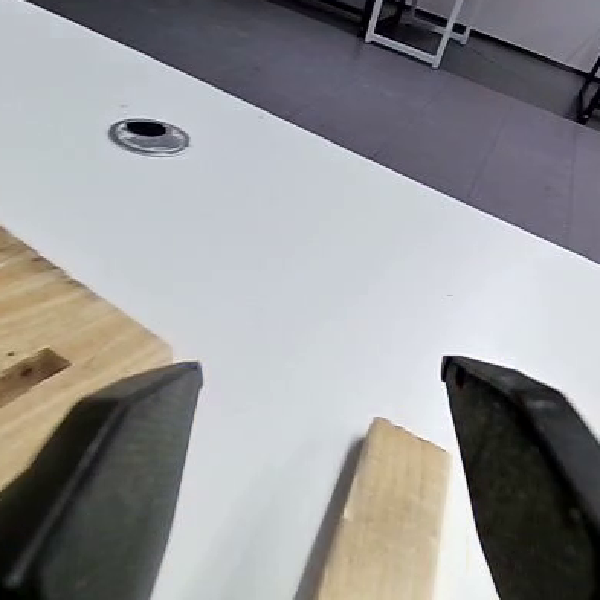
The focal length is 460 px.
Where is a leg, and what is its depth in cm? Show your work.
Pixel: (383, 529)
Edge pixels: (333, 532), (441, 549)
Size in the image = √((441 − 333)² + (549 − 532)²) = 109 px
Real size ≈ 3.6 cm
Depth = focal length × real size ÷ size in the image = 460 × 3.6 ÷ 109 = 15.2 cm
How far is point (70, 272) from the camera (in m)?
0.234
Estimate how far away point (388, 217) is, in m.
0.346
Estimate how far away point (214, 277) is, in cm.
26.4
